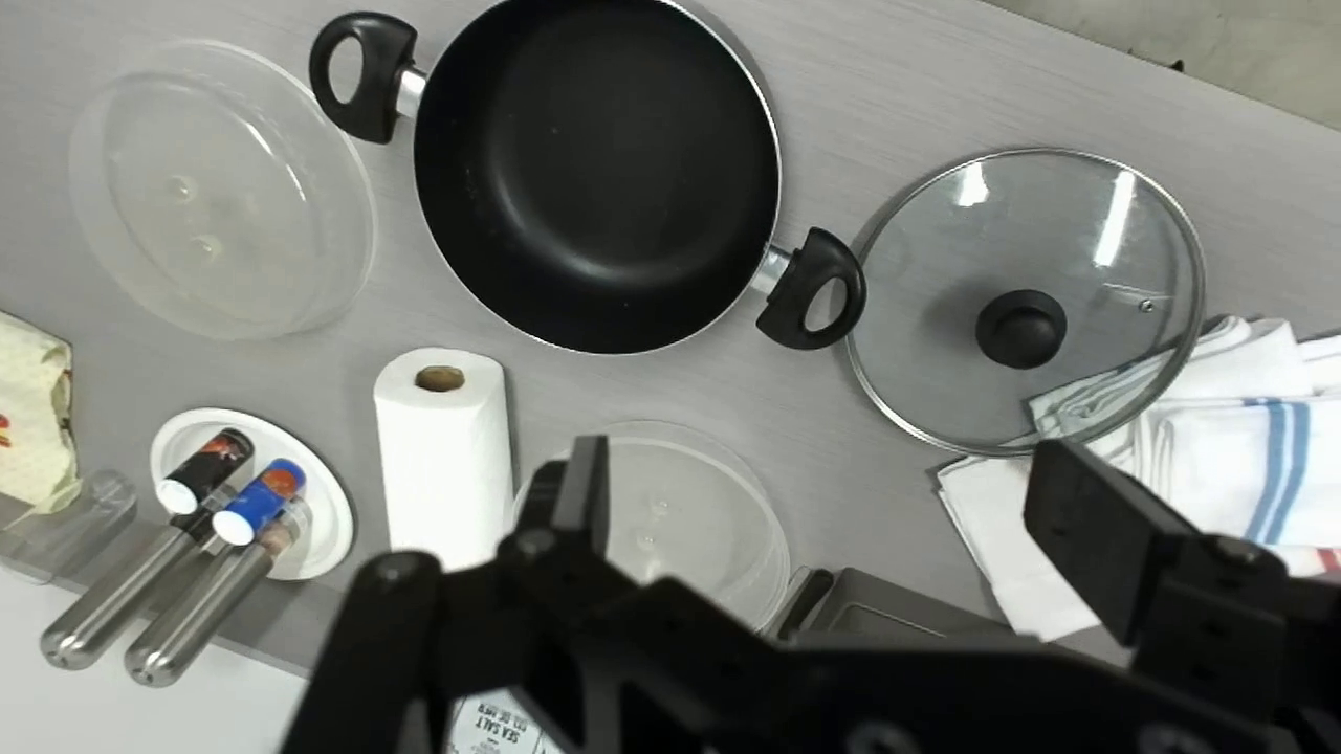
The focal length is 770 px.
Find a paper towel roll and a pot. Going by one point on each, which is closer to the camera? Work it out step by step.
Paper towel roll: at (444, 471), depth ≈ 67.1 cm
Pot: at (603, 179), depth ≈ 59.2 cm
Compare the depths: 59.2 < 67.1
Answer: pot
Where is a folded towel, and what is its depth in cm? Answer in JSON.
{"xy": [1206, 471], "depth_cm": 59.0}
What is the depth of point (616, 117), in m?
0.566
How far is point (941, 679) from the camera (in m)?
0.092
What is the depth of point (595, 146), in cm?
58.0
